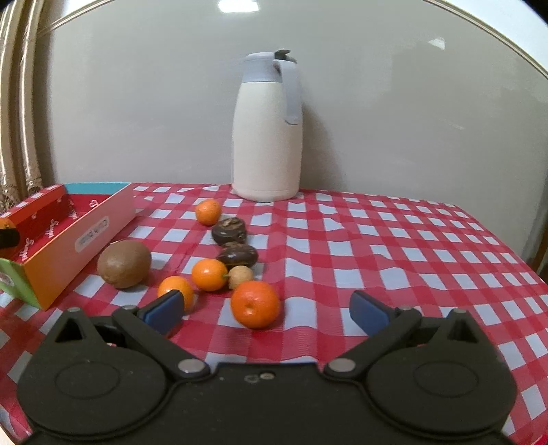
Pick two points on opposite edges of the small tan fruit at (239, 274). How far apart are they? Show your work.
Real span ≈ 2.3 cm
Edge pixels: (228, 281), (250, 269)
Span in pixels = √((250 - 228)² + (281 - 269)²) = 25 px
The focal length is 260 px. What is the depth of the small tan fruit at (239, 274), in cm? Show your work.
Depth = focal length × real span / span in pixels = 260 × 2.3 / 25 = 23.9 cm
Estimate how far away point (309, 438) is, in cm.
3.5
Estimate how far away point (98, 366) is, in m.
0.05
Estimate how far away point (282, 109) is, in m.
0.37
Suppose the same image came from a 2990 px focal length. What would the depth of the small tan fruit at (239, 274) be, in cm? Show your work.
Depth = focal length × real span / span in pixels = 2990 × 2.3 / 25 = 275.1 cm
